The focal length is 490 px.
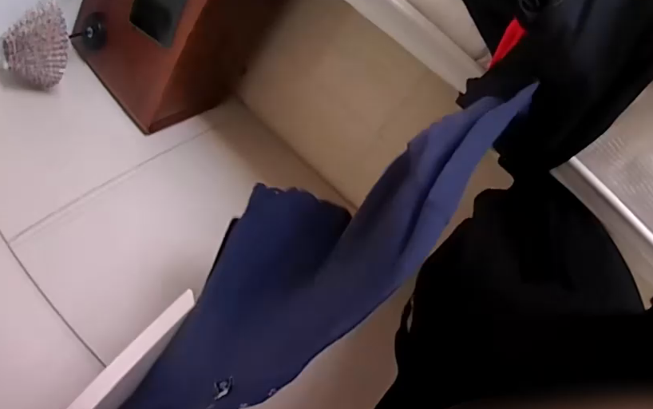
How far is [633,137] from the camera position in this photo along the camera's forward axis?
27.18 inches

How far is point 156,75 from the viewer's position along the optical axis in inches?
46.00

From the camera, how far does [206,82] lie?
1.36 metres

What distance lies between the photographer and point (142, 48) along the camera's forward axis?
3.814ft

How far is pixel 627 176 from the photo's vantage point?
725 mm

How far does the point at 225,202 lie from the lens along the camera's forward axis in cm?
102.6
